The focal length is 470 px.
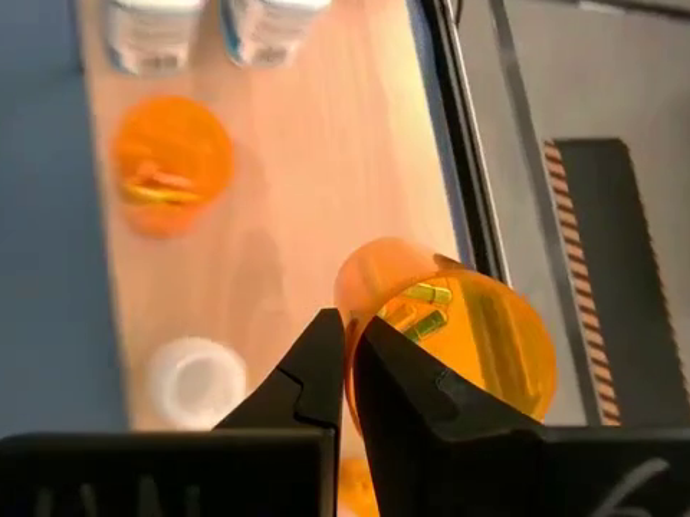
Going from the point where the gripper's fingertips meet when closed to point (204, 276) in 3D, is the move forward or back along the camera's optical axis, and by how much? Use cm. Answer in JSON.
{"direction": "forward", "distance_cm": 11.4}

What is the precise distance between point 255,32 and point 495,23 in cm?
185.3

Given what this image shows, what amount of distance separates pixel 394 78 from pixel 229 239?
14.9 centimetres

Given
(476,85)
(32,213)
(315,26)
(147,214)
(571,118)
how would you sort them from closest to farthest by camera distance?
(147,214)
(315,26)
(32,213)
(476,85)
(571,118)

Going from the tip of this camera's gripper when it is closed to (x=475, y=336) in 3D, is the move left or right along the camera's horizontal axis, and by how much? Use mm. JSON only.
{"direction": "right", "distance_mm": 31}

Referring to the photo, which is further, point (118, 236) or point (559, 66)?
point (559, 66)

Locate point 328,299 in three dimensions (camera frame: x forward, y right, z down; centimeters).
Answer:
(25.1, -0.9, 2.2)

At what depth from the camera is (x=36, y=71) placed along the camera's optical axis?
33.0cm

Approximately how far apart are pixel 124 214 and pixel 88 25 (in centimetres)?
9.4

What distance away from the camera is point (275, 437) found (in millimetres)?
36

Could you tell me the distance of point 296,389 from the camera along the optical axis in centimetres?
6.8

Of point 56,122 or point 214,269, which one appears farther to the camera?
point 56,122

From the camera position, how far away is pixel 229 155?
0.23 meters

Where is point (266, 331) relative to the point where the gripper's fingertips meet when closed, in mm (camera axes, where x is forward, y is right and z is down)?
(123, -42, 19)

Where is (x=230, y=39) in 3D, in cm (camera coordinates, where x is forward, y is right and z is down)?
(23.3, -5.8, -11.2)

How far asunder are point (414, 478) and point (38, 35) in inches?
16.27

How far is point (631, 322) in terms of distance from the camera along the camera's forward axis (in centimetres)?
186.4

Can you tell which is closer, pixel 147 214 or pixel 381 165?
pixel 147 214

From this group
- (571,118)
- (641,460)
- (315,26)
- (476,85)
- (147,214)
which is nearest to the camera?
(641,460)

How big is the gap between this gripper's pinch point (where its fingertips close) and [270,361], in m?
0.13

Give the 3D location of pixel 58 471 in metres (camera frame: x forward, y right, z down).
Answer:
(0.033, -0.021, 0.016)

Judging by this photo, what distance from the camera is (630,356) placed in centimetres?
182.9

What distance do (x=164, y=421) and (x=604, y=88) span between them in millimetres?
2281

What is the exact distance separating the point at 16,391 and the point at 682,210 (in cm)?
248.6

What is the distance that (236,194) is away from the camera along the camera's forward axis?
23.7 cm

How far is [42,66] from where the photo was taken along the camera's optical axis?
13.09 inches

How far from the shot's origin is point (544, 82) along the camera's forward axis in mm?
1852
